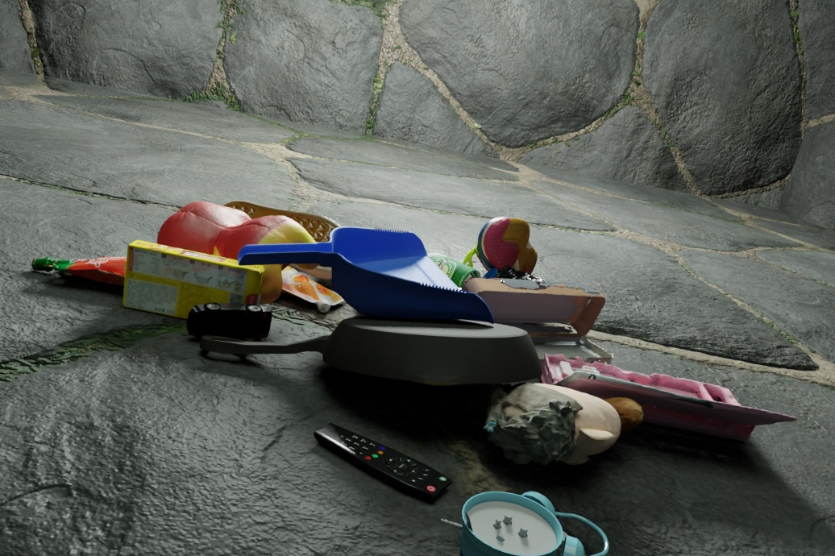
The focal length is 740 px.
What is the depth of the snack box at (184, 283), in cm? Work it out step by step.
Edge pixels: (125, 272), (260, 299)
Actual size across the view: about 15.8 cm
Apparent size = sqrt((260 - 125)^2 + (299 - 272)^2) = 138 px
Depth = focal length * actual size / apparent size = 740 * 15.8 / 138 = 84.7 cm
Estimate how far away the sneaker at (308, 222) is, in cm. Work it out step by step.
Edge pixels: (225, 204), (329, 281)
Actual size across the view: about 18.6 cm
Apparent size = sqrt((329 - 225)^2 + (281 - 204)^2) = 129 px
Depth = focal length * actual size / apparent size = 740 * 18.6 / 129 = 106.7 cm
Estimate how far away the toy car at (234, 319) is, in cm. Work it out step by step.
Edge pixels: (186, 321), (270, 323)
Actual size across the view: about 9.3 cm
Apparent size = sqrt((270 - 186)^2 + (323 - 321)^2) = 84 px
Depth = focal length * actual size / apparent size = 740 * 9.3 / 84 = 81.9 cm
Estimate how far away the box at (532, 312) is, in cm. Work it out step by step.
Edge pixels: (463, 289), (605, 301)
Actual size across the view: about 18.3 cm
Apparent size = sqrt((605 - 463)^2 + (301 - 289)^2) = 143 px
Depth = focal length * actual size / apparent size = 740 * 18.3 / 143 = 94.7 cm
